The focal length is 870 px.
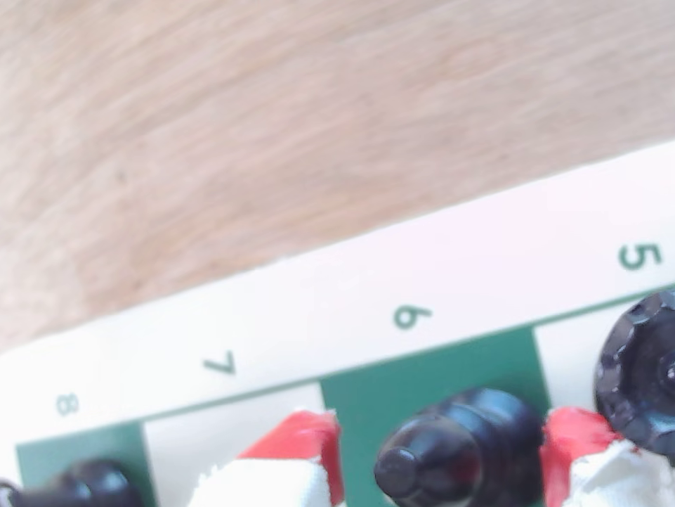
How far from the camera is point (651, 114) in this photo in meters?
0.131

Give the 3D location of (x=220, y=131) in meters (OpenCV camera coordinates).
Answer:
(-0.022, -0.023, 0.161)

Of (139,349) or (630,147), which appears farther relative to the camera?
(139,349)

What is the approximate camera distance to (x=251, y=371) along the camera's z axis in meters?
0.149

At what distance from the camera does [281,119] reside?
6.16 inches

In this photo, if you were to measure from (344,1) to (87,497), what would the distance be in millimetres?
103

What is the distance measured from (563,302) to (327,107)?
2.15 inches

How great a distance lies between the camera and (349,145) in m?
0.150

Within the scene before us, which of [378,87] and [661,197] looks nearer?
[661,197]

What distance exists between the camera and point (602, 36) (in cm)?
13.7

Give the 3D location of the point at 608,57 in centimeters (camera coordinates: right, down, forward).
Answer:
(4.4, -3.3, 13.6)

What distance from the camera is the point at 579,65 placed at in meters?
0.137

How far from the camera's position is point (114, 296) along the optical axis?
164mm

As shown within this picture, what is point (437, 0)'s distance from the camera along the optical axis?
0.149 m

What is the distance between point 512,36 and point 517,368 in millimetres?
56

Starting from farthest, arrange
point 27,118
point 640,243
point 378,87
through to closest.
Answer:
point 27,118 > point 378,87 > point 640,243

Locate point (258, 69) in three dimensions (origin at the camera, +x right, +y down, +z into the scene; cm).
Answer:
(-1.6, -3.5, 16.1)

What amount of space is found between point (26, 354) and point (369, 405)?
0.258 ft

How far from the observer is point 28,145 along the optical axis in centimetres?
18.2

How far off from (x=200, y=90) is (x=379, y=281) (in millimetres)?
55

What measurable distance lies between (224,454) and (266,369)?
1.7 centimetres

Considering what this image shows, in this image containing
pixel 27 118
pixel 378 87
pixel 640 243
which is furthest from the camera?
pixel 27 118

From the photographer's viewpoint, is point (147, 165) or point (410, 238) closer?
point (410, 238)
